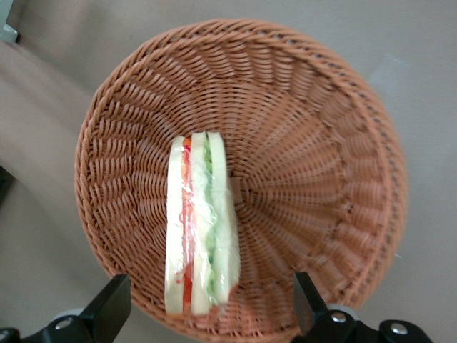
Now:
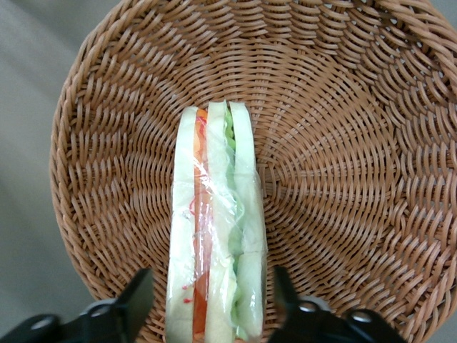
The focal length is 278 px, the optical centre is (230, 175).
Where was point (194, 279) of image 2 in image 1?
[183, 267]
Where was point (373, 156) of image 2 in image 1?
[322, 167]
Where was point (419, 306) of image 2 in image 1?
[355, 280]
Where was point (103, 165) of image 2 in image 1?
[115, 183]
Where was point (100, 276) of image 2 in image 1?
[118, 268]
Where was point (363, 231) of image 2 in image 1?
[319, 225]
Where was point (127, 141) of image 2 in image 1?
[132, 162]
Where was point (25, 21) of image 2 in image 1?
[45, 69]
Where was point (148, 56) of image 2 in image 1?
[143, 99]
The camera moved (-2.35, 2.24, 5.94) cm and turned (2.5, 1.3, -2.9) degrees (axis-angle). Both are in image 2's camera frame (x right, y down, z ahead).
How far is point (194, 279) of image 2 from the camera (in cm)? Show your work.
Same point in image 1: (183, 267)
Lens distortion: small
Corrected for the turn = (183, 267) rotated by (-2.5, -1.3, 2.9) degrees = (171, 278)
Disparity in x = 171 - 194 = -23 px
Pixels from centre = 171 - 230 = -59 px
Depth = (focal length * move right - pixels from centre * move ahead) / disparity = (278 * (-2.35) - (-59) * 5.94) / (-23) = (-653.3 - (-350.46)) / (-23) = -302.84 / (-23) = 13.2 cm
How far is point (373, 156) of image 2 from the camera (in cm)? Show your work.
Same point in image 1: (322, 167)
Lens distortion: small
Corrected for the turn = (322, 167) rotated by (-2.5, -1.3, 2.9) degrees = (315, 184)
Disparity in x = 315 - 373 = -58 px
Pixels from centre = 315 - 230 = 85 px
Depth = (focal length * move right - pixels from centre * move ahead) / disparity = (278 * (-2.35) - 85 * 5.94) / (-58) = (-653.3 - 504.9) / (-58) = -1158.2 / (-58) = 20.0 cm
